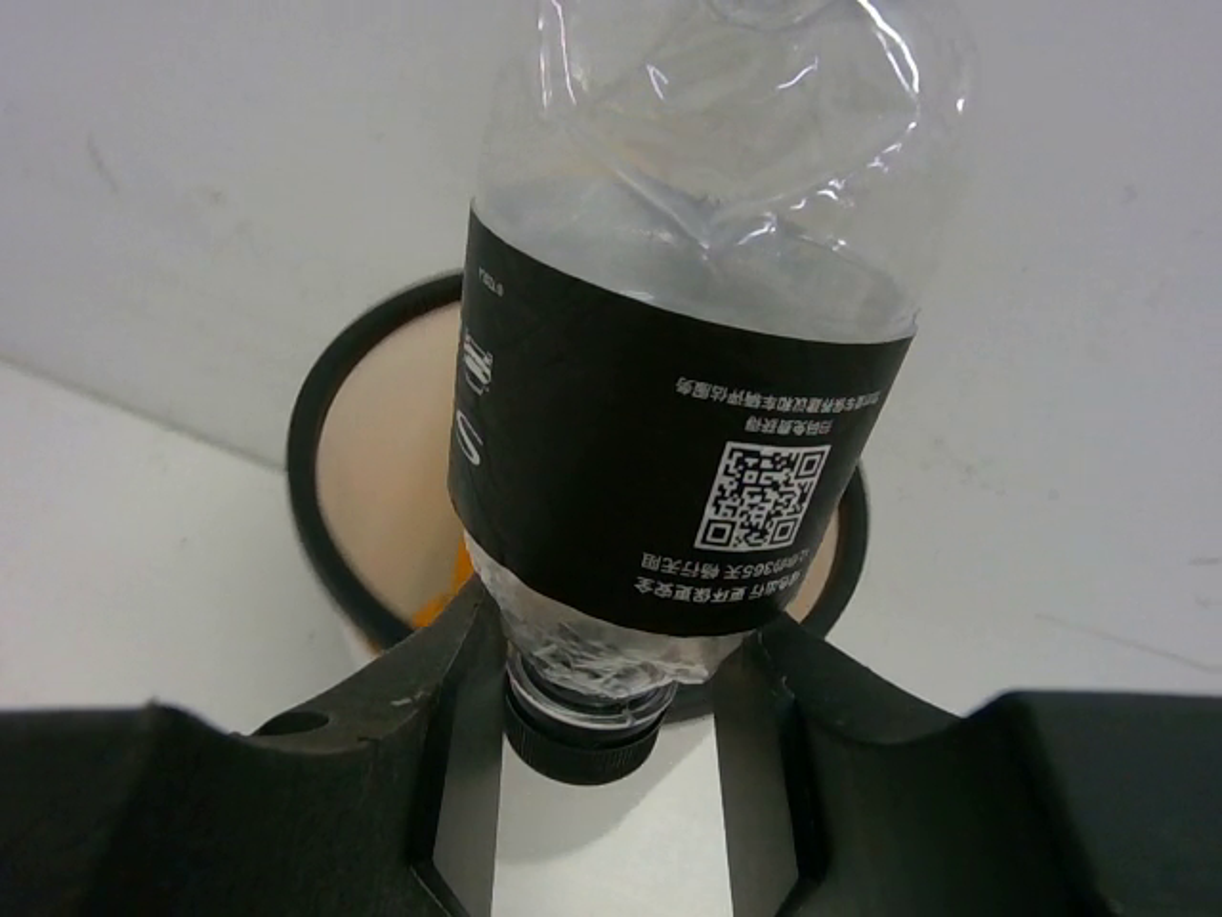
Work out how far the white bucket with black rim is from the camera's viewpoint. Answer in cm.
around 26.8 cm

